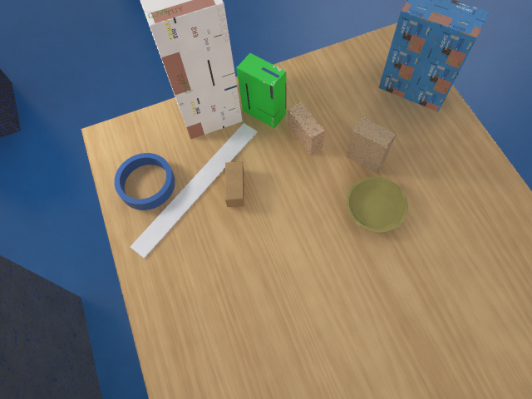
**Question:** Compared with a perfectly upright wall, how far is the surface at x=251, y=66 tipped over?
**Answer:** 90 deg.

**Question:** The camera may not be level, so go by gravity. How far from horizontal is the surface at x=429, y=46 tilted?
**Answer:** 90 deg.

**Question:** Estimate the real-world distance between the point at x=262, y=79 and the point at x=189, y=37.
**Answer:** 0.140 m.

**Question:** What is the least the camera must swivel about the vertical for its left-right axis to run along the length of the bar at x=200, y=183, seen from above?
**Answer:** 53 deg.

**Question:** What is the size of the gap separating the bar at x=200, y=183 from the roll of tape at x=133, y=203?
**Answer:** 0.009 m.

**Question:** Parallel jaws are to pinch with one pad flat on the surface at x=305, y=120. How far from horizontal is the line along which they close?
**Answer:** 89 deg.

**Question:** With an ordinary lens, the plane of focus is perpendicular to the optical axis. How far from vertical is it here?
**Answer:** 65 deg.

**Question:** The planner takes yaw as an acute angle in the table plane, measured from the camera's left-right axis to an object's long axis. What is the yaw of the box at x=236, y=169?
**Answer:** 88 deg.

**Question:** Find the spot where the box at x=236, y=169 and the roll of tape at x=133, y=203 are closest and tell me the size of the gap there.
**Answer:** 0.087 m.

